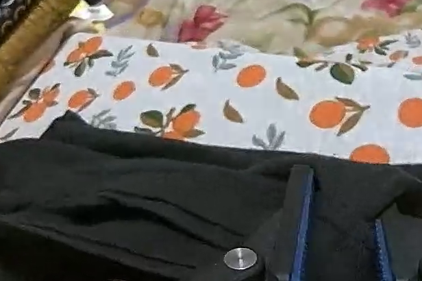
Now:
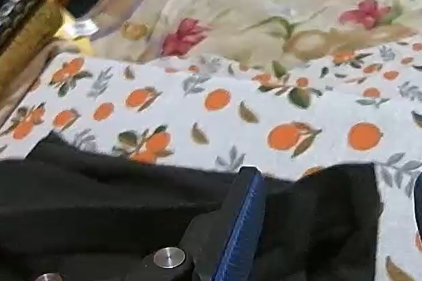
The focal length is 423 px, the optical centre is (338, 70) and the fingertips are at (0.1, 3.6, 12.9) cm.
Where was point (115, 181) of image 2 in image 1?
[139, 160]
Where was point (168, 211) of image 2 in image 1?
[204, 194]
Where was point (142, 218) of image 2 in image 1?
[175, 202]
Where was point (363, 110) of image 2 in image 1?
[412, 84]
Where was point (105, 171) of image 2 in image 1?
[129, 149]
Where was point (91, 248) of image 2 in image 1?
[114, 232]
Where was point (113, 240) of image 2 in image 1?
[140, 224]
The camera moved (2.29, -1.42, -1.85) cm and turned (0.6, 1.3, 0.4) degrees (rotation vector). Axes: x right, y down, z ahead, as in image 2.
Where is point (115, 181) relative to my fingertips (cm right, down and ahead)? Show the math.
Match in image 1: (139, 160)
Lens distortion: too large to triangulate
Estimated depth ≈ 21.8 cm
Right of the camera ≈ -13.1 cm
Down from the camera ≈ 6.6 cm
From the fingertips = (right, down, depth) - fingertips = (-13.1, 6.6, 21.8) - (0.1, 3.6, 12.9) = (-13.2, 3.0, 8.9) cm
Between the fingers? no
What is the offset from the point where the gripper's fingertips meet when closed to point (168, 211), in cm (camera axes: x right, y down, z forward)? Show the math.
Match in image 1: (204, 194)
Lens distortion: too large to triangulate
Estimated depth ≈ 18.8 cm
Right of the camera ≈ -8.3 cm
Down from the camera ≈ 6.9 cm
From the fingertips = (right, down, depth) - fingertips = (-8.3, 6.9, 18.8) - (0.1, 3.6, 12.9) = (-8.4, 3.3, 5.9) cm
Between the fingers? no
